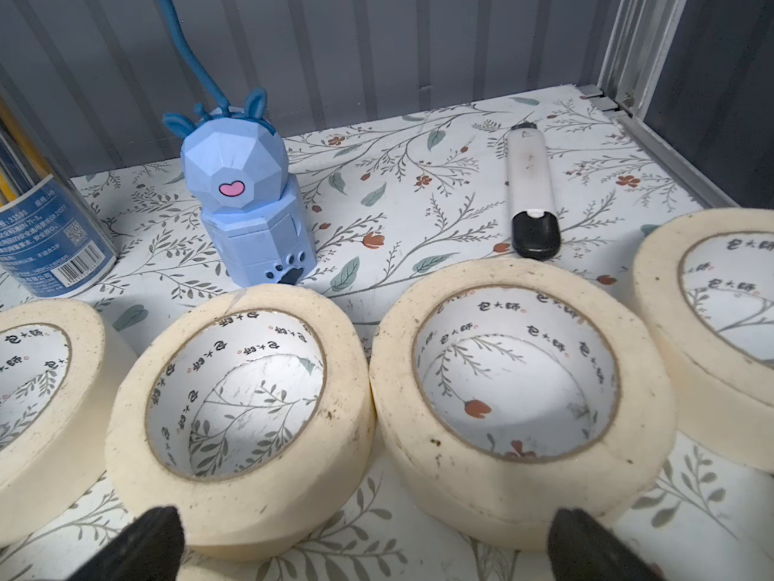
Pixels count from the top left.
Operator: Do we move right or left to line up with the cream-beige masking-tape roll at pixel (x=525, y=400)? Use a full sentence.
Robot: To grasp the cream-beige masking-tape roll at pixel (x=525, y=400), the jaws have to slide right.
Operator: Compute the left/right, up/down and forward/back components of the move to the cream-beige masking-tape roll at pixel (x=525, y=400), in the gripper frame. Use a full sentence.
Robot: In the end effector's own frame, reaching the cream-beige masking-tape roll at pixel (x=525, y=400) takes a move of 7.4 centimetres to the right, 3.6 centimetres down and 9.0 centimetres forward.
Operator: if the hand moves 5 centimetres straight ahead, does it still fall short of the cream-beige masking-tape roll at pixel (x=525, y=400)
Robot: Yep
